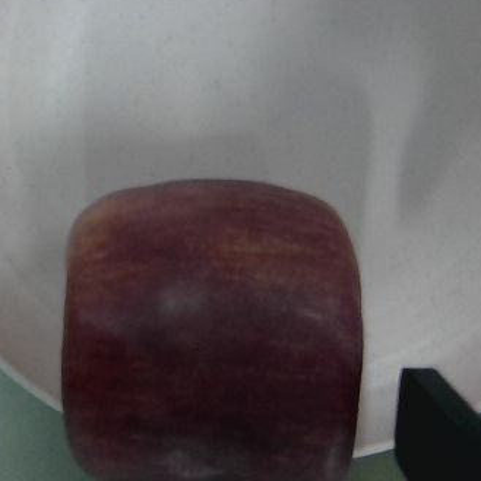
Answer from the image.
What left-right and up-down translation of the end effector aligns it with the plate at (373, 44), leaving depth alone?
A. right: 0.05 metres, then down: 0.08 metres
B. left: 0.05 metres, then down: 0.08 metres
C. left: 0.05 metres, then up: 0.08 metres
D. right: 0.05 metres, then up: 0.08 metres
D
What about the apple, within 0.02 metres of the jaw tips?
A. Yes
B. No
B
